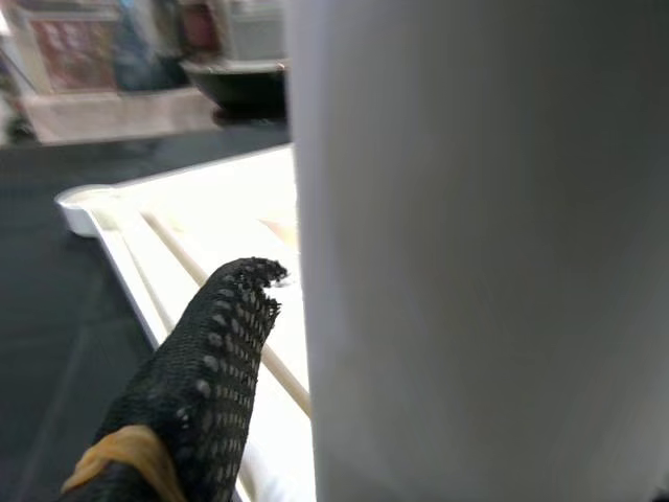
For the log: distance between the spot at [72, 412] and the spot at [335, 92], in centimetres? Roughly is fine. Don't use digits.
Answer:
twenty-eight centimetres
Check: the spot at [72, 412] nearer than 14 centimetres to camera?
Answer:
no
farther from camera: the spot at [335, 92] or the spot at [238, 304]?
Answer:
the spot at [238, 304]
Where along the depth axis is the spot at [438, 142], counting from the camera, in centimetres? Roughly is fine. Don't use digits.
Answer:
five centimetres
